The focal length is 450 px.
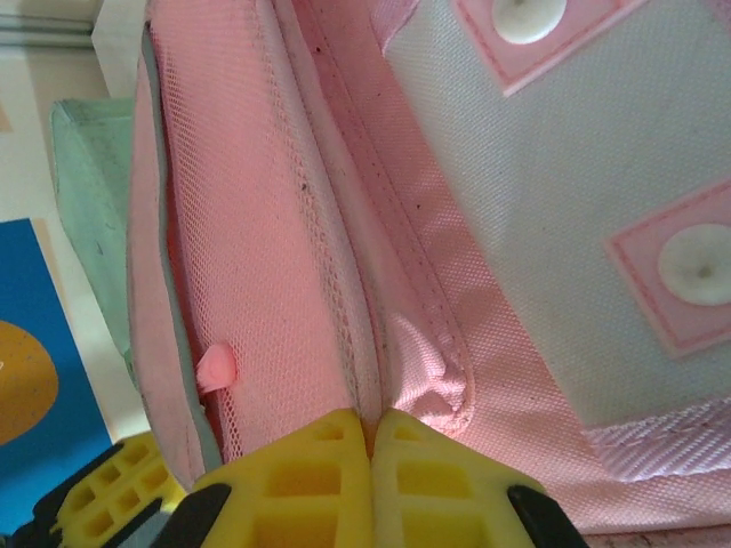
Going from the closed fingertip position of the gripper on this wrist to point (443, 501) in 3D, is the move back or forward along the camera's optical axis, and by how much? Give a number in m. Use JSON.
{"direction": "back", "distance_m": 0.034}

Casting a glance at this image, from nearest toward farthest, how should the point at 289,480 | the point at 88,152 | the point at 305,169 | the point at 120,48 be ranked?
the point at 289,480, the point at 305,169, the point at 88,152, the point at 120,48

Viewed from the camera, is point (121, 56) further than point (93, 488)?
Yes

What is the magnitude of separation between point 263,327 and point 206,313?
26 millimetres

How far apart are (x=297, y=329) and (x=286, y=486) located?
4.1 cm

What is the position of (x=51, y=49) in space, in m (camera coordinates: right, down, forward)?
(-0.428, -0.309, 0.611)

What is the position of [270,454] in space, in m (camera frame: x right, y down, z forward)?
(-0.015, 0.029, 0.072)

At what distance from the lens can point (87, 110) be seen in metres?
0.462

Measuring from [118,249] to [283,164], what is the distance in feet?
1.310

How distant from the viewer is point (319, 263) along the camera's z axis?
0.101 m

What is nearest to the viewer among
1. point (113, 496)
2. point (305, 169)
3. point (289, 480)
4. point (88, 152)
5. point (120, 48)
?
point (289, 480)

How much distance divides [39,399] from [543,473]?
0.666 m

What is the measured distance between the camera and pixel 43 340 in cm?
58.8

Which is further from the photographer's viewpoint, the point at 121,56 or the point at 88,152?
the point at 121,56

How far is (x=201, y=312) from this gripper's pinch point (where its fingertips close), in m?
0.067

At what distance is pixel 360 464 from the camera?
6.9cm

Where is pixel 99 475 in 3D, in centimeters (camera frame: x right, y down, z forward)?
(-11.4, 8.7, 19.2)

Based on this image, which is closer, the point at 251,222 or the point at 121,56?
the point at 251,222

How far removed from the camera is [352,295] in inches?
3.77

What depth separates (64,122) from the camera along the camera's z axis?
1.497 feet

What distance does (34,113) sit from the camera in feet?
1.960

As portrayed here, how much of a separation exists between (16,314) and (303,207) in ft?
2.104

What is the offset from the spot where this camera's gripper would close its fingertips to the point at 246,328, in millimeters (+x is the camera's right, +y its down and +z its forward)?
(-33, -19, 27)

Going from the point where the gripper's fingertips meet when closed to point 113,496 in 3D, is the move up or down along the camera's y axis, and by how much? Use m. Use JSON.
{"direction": "down", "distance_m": 0.057}

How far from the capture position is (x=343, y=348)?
95mm

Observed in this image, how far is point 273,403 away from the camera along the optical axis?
113 mm
